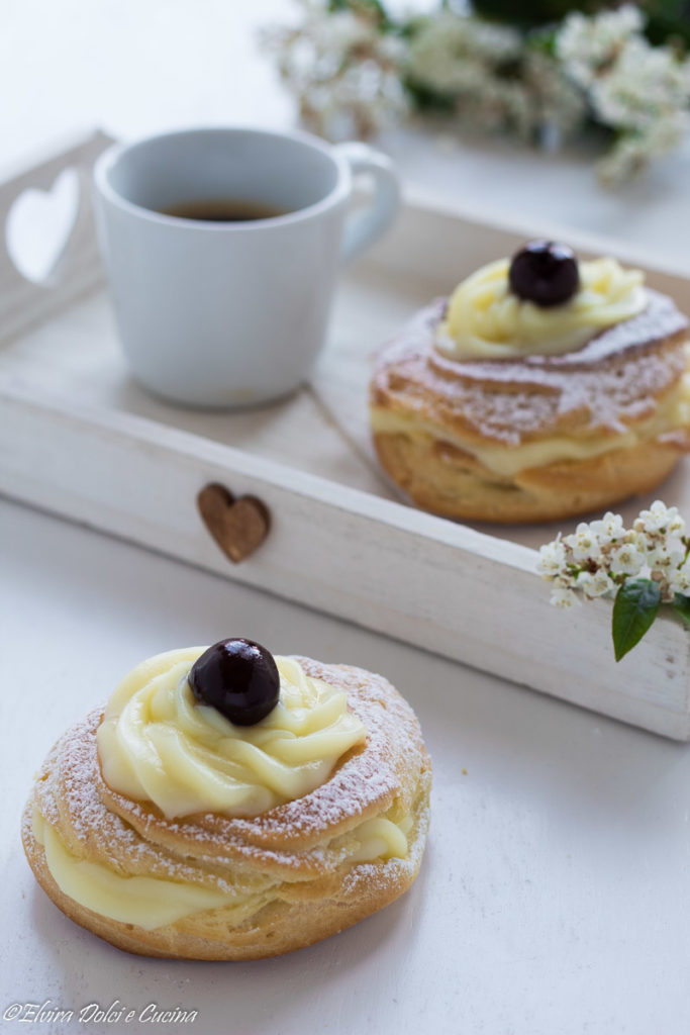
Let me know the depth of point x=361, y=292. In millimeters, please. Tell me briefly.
Looking through the camera, point x=361, y=292 is about 610 millimeters away.
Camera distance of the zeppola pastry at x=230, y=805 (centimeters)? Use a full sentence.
Relative to the camera, the zeppola pastry at x=230, y=805 sits at a depth of 38 centimeters.
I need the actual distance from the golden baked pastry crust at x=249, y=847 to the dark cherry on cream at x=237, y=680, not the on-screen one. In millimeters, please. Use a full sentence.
Measured in 3D, the distance from the golden baked pastry crust at x=249, y=847 to the dark cherry on cream at x=237, y=680 is 33 millimeters.
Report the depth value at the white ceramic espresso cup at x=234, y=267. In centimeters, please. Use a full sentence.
Measured from the camera, the white ceramic espresso cup at x=234, y=267 is 51 centimeters away.
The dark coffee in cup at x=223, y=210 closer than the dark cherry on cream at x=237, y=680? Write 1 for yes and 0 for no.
0
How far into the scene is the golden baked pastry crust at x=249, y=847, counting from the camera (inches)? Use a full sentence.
The distance from the camera to the golden baked pastry crust at x=249, y=847 is 15 inches.
